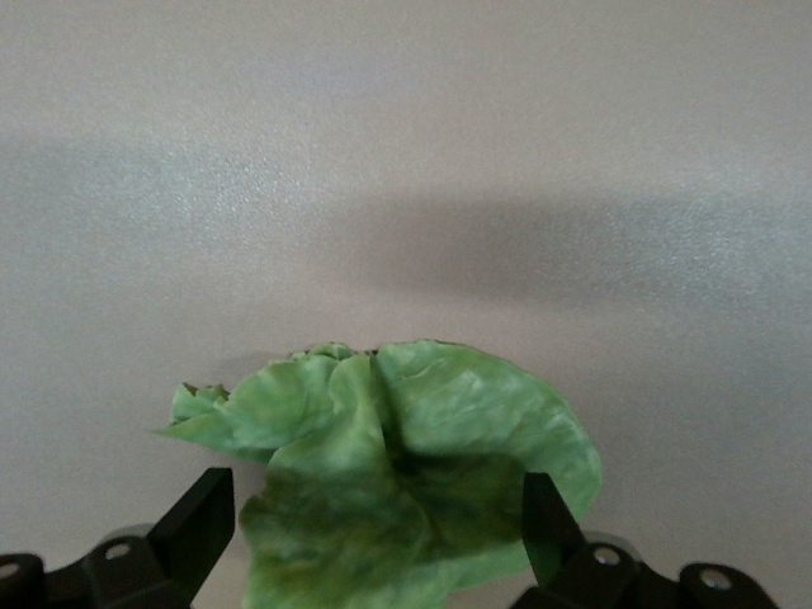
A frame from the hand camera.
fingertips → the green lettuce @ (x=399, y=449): 2.7cm.
